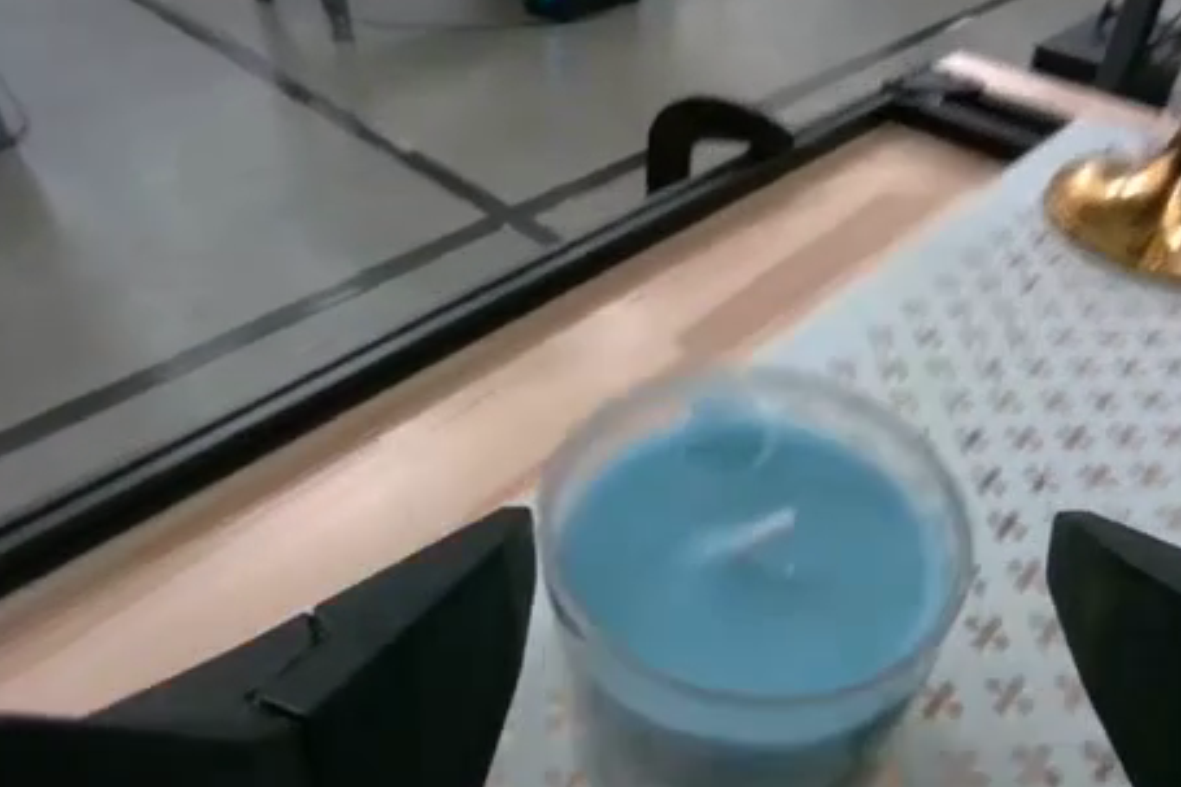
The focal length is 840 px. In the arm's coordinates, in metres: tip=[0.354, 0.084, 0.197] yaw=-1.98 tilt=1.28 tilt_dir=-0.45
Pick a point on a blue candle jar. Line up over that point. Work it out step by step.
Blue candle jar: pixel (751, 577)
Where the gripper would land: (795, 561)
Gap right in the image: about -0.007 m
Gap up in the image: about -0.007 m
Image right, in the arm's axes = (cos(yaw), sin(yaw)) = (cos(-1.98), sin(-1.98)) = (-0.398, -0.917)
Image up, in the arm's axes = (-sin(yaw), cos(yaw)) = (0.917, -0.398)
Move = gap right * image right + gap up * image up = -0.007 * (-0.398, -0.917) + (-0.007) * (0.917, -0.398) = (-0.004, 0.009) m
Target = tip + move = (0.354, 0.084) + (-0.004, 0.009) = (0.350, 0.093) m
Distance to move = sqrt((-0.004)^2 + 0.009^2) = 0.010 m
Lined up before moving (within 0.02 m)? 0.010 < 0.02, so yes
